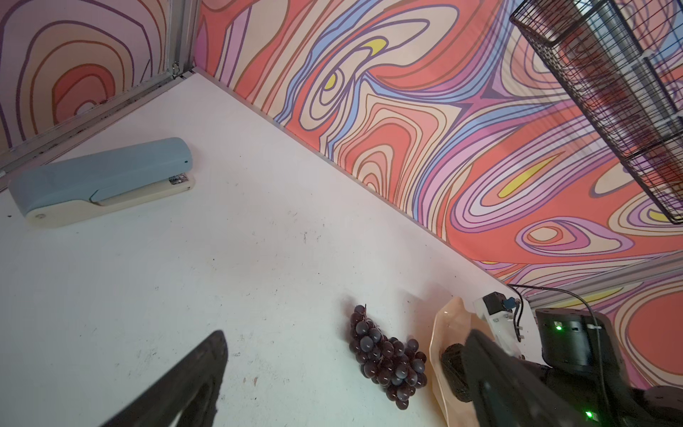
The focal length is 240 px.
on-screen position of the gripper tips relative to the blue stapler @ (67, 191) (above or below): below
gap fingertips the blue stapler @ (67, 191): 30 centimetres
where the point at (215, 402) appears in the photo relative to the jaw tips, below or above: below
